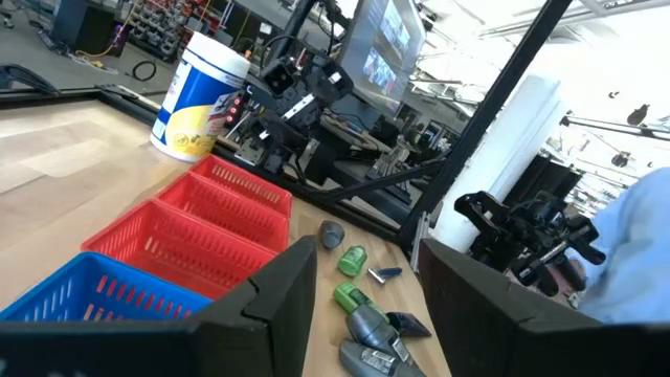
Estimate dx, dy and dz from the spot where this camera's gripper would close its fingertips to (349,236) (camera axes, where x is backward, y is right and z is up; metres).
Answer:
(-0.444, 0.008, -0.053)

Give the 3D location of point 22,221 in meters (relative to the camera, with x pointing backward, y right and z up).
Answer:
(-0.260, -0.244, -0.023)

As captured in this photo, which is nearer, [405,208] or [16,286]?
[16,286]

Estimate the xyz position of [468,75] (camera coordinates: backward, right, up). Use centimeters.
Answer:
(-403.0, 155.9, 138.6)

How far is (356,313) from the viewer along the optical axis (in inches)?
13.76

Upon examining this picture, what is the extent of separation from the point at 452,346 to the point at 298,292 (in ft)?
0.130

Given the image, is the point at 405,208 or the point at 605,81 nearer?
the point at 405,208

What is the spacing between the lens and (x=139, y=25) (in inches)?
129.96

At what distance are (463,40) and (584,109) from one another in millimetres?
1551

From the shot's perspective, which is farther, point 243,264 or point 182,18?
point 182,18

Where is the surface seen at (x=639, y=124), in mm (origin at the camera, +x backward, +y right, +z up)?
(-3463, 3111, 701)

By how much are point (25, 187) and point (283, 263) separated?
327 mm

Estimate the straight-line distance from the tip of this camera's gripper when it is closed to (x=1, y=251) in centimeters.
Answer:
27.3

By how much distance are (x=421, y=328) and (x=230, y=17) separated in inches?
140.16

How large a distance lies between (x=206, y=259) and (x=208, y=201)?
8.1cm

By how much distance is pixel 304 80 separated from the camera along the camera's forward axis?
0.535 m

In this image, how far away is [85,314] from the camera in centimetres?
22.3

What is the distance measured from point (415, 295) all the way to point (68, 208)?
42.8 cm

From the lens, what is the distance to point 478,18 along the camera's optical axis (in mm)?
3803

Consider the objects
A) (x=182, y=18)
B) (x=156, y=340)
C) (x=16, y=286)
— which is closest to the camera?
(x=156, y=340)

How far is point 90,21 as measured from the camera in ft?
9.006

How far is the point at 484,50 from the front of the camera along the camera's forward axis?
3946mm

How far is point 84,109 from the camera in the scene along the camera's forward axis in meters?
0.443

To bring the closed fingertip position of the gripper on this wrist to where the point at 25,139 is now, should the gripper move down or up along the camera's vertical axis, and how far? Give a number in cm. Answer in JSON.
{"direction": "up", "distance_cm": 7.1}

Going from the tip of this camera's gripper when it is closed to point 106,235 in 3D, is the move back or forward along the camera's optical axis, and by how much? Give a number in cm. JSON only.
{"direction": "forward", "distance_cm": 12.4}

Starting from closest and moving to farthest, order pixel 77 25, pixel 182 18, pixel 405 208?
pixel 405 208 → pixel 77 25 → pixel 182 18

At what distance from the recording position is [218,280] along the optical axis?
30.9 centimetres
